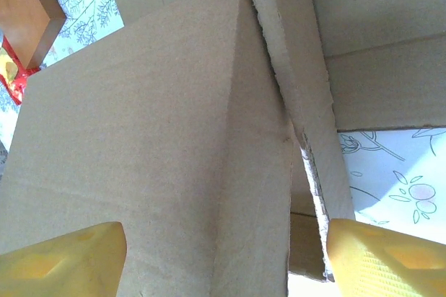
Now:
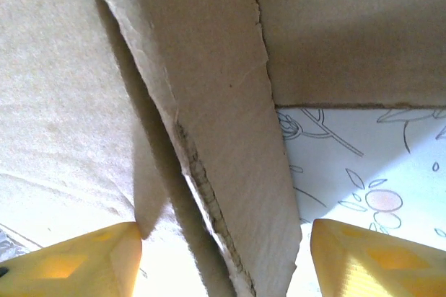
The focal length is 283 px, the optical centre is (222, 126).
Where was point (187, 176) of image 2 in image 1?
[307, 166]
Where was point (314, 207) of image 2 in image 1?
[370, 202]
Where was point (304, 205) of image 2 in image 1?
[361, 201]
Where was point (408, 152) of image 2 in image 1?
[435, 156]
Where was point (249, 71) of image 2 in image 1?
[329, 109]
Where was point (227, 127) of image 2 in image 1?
[322, 141]
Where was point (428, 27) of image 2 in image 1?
[436, 81]
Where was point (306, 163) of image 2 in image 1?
[364, 169]
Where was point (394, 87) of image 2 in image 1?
[421, 115]
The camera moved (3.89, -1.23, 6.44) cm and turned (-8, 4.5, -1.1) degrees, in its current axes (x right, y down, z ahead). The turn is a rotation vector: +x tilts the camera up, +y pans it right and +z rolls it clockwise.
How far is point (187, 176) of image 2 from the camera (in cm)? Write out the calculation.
Match in image 1: (307, 166)
Lens distortion: small
Corrected for the turn = (307, 166) rotated by (8, -4.5, 1.1) degrees = (282, 127)
Parallax in x = 282 − 187 = 95 px
Pixels from centre = 282 − 222 = 60 px
Depth = (focal length × move right − pixels from centre × move ahead) ÷ parallax = (283 × 3.89 − 60 × 6.44) ÷ 95 = (1100.87 − 386.4) ÷ 95 = 714.47 ÷ 95 = 7.5 cm
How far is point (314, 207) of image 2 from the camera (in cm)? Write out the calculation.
Match in image 1: (370, 202)
Lens distortion: small
Corrected for the turn = (370, 202) rotated by (8, -4.5, 1.1) degrees = (338, 161)
Parallax in y = 161 − 207 = -46 px
Pixels from centre = 161 − 126 = 35 px
Depth = (focal length × move down − pixels from centre × move ahead) ÷ parallax = (283 × (-1.23) − 35 × 6.44) ÷ (-46) = (-348.09 − 225.4) ÷ (-46) = -573.49 ÷ (-46) = 12.5 cm
